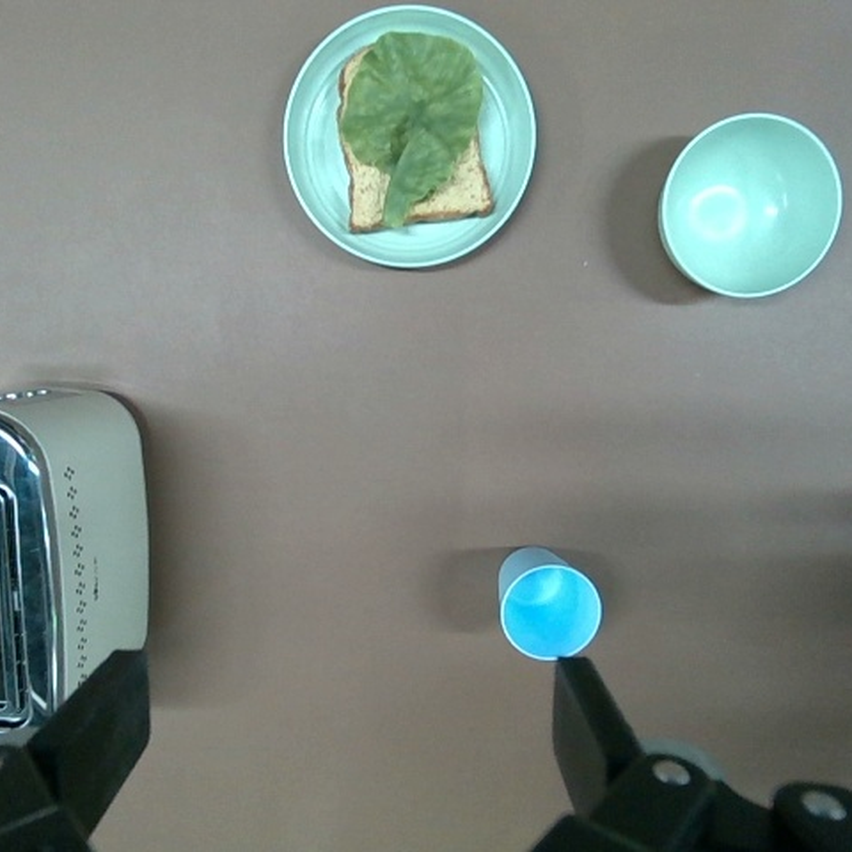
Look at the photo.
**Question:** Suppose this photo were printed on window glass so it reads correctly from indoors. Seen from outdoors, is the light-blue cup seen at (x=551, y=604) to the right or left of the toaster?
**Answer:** Left

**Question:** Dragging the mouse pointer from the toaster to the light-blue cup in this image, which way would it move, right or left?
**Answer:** Right

